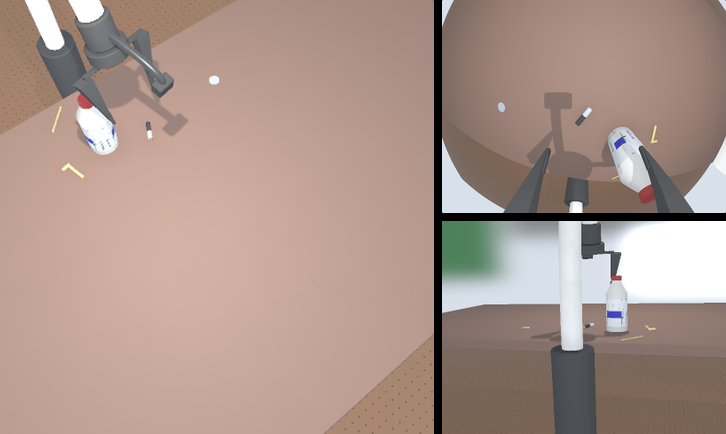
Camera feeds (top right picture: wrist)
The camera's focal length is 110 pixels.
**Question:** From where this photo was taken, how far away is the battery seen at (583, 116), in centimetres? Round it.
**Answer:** It's roughly 22 centimetres from the lens.

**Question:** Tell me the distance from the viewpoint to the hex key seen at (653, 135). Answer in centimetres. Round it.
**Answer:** About 23 centimetres from the camera.

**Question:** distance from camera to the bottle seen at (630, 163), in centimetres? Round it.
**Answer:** 13 centimetres.

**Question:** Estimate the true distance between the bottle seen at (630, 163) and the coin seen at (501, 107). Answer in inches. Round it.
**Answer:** Roughly 12 inches in a straight line.

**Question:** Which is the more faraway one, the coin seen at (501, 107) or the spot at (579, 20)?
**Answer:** The coin seen at (501, 107) is further.

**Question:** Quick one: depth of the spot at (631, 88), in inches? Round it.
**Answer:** About 8 inches.

